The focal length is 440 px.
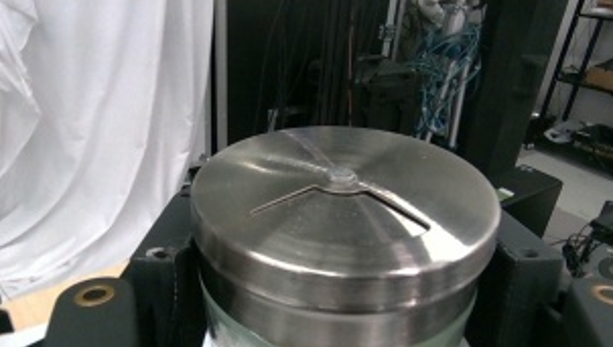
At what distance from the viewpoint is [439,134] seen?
7.731 feet

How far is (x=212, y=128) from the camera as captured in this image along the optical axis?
1997 mm

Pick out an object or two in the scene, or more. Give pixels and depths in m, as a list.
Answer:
- steel lid (346, 214): 0.075 m

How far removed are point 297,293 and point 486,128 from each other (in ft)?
7.92

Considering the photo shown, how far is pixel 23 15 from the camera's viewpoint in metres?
1.35

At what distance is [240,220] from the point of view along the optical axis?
73mm

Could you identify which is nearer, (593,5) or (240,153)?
(240,153)

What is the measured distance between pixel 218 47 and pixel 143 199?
0.70 metres

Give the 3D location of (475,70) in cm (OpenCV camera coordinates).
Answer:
(84.0, -51.4, 225.5)

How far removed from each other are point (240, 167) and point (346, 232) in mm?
28

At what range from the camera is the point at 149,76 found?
1.59 meters

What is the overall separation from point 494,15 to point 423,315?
2.39 metres

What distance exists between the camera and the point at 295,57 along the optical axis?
204.4 centimetres

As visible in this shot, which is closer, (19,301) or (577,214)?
(19,301)

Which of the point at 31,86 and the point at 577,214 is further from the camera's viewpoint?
the point at 577,214

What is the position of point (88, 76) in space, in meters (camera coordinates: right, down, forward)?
(-0.777, -0.347, 1.538)

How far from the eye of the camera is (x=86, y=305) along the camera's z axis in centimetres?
6.3

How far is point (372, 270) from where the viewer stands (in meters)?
0.06
